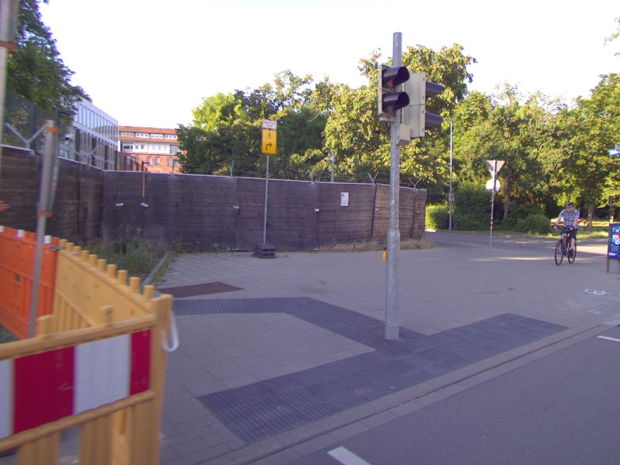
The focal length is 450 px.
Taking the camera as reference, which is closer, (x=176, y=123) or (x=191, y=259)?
(x=191, y=259)

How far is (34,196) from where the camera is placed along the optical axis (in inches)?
277

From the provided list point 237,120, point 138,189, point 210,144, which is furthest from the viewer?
point 210,144

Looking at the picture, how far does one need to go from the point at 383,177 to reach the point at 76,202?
449 inches

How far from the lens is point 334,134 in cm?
1776

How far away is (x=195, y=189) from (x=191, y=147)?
199 feet

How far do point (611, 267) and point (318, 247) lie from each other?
26.4 feet

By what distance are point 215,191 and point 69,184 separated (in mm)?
4639

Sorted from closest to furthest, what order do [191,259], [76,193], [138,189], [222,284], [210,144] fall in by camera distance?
[222,284], [76,193], [191,259], [138,189], [210,144]

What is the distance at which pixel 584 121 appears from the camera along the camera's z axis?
1315 inches

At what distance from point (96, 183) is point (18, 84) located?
28.0 feet

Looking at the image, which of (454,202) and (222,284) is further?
(454,202)

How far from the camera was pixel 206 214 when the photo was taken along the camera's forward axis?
41.6 ft

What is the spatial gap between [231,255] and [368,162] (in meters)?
7.95

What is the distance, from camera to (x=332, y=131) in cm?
1726

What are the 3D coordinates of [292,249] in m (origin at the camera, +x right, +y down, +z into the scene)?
(-0.54, 0.51, 13.72)

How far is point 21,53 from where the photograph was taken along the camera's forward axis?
2.63 metres

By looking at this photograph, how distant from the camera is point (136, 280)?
7685 mm

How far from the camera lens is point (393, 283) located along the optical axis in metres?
8.62

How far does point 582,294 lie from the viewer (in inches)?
316

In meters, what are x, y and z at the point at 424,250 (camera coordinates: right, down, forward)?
(3.87, 0.58, 14.94)

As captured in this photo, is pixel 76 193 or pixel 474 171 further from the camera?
pixel 474 171

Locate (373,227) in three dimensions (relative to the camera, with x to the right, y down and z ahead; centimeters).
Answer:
(219, -17, 1520)
